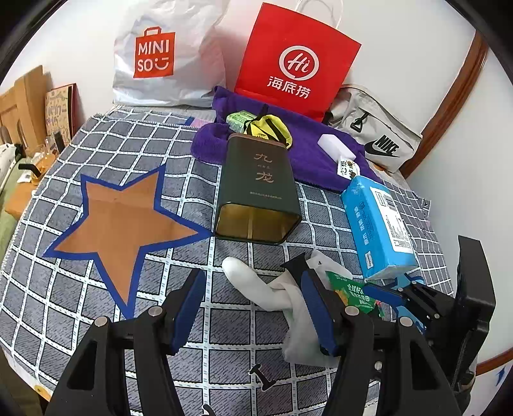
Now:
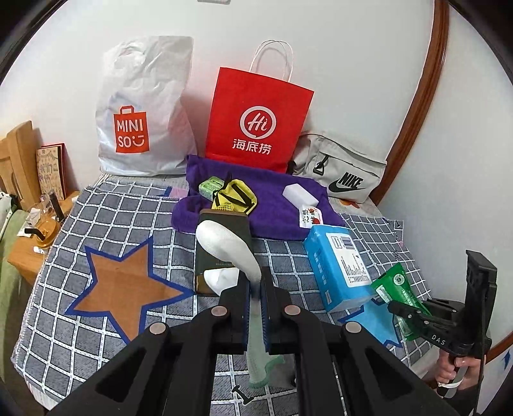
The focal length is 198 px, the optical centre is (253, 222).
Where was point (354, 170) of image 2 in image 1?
[392, 135]
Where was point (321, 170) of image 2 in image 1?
[359, 127]
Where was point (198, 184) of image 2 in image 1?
[226, 115]
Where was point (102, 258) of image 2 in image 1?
[99, 187]
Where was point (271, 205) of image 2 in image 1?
[306, 150]
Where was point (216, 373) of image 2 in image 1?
[232, 347]
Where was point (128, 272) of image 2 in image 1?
[128, 204]
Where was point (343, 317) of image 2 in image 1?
[380, 286]
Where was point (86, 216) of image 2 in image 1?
[89, 144]
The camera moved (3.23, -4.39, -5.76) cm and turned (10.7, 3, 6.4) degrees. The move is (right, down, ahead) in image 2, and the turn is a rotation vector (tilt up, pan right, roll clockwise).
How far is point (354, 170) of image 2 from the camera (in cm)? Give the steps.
Match in image 1: (392, 135)
Lens distortion: too large to triangulate
Depth by eye ~ 52.8 cm
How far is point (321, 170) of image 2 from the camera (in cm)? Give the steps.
Match in image 1: (359, 127)
Lens distortion: too large to triangulate
Depth by eye ~ 52.7 cm
